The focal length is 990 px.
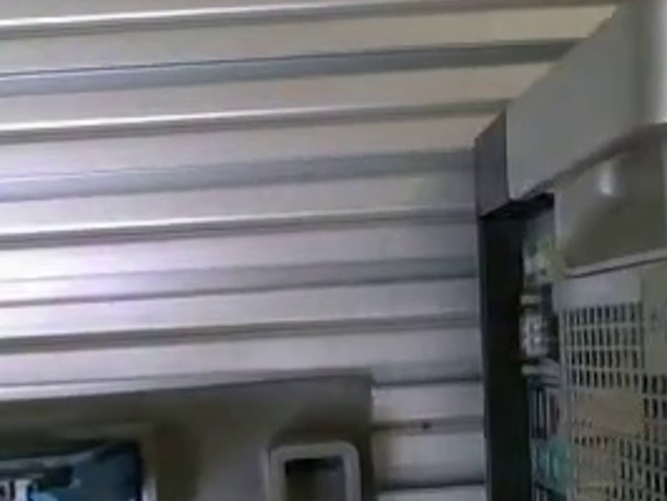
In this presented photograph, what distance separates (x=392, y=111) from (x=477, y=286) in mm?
74

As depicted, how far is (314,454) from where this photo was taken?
32.6 centimetres

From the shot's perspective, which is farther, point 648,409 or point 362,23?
point 362,23

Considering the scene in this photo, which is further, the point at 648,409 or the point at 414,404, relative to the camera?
the point at 414,404

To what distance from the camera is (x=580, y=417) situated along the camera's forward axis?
0.30 metres

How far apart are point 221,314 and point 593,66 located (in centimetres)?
17.3

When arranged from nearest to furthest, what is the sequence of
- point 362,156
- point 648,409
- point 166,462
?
point 648,409, point 166,462, point 362,156

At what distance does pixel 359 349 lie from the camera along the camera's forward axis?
37.6 cm

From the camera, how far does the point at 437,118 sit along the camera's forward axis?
38.6 centimetres

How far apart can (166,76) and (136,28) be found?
0.02 meters

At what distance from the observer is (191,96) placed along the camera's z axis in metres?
0.38

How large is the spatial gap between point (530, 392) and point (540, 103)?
0.11 meters

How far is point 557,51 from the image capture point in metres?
0.39

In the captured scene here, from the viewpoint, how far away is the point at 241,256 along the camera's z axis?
375 mm

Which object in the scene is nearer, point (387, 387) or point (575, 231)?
point (575, 231)

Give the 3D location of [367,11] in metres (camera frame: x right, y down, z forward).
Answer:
(0.012, -0.089, 0.388)

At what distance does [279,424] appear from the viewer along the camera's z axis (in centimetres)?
36.7

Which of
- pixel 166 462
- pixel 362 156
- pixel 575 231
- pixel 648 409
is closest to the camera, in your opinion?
pixel 648 409

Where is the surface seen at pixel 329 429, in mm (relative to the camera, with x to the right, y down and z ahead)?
(-1, 67, 368)

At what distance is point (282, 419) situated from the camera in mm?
367

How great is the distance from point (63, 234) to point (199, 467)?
0.335 feet

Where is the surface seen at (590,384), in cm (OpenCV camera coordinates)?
(7.6, 4.0, 29.7)

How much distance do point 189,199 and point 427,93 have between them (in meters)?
0.10
